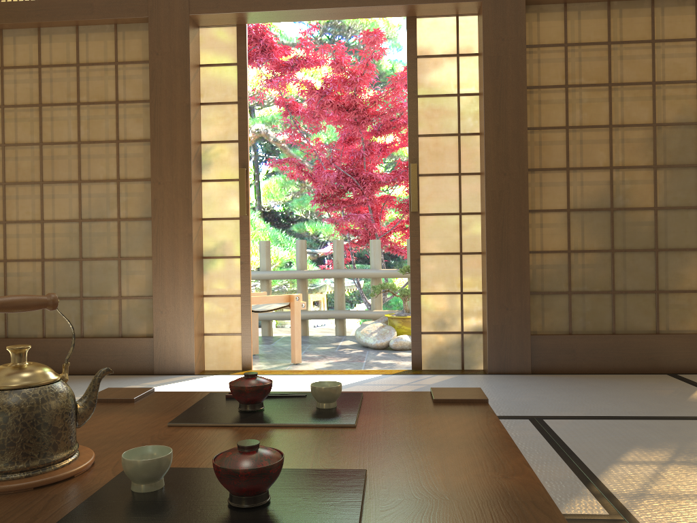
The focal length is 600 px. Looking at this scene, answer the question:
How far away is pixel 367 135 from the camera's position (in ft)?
23.9

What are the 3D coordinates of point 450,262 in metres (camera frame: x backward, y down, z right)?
(-3.81, 0.01, 0.65)

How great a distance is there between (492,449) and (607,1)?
3.42 meters

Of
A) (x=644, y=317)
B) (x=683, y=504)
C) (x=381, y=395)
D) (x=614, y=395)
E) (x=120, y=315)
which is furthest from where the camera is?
(x=120, y=315)

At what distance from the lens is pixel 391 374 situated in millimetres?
3606

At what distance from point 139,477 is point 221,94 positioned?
339 centimetres

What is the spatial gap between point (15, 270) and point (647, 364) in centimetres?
398

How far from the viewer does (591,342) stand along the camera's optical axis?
3597 millimetres

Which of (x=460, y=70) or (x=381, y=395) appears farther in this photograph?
(x=460, y=70)

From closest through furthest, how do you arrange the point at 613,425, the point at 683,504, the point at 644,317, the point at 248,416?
the point at 248,416
the point at 683,504
the point at 613,425
the point at 644,317

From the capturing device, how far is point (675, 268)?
3606 mm

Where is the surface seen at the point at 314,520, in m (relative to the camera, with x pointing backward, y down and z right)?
(-0.78, 0.34, -0.04)

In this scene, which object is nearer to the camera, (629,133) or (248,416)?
(248,416)

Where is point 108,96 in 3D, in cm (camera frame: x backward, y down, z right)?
(-386, -106, -154)

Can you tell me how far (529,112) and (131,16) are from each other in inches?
99.9

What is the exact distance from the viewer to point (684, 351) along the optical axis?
11.7ft

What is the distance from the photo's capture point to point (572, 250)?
3652 mm

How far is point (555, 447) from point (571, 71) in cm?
242

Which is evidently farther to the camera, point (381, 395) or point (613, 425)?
point (613, 425)

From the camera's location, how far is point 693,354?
3.55 m

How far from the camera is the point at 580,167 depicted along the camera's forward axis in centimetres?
364

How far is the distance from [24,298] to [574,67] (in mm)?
3480

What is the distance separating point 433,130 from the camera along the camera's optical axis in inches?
150
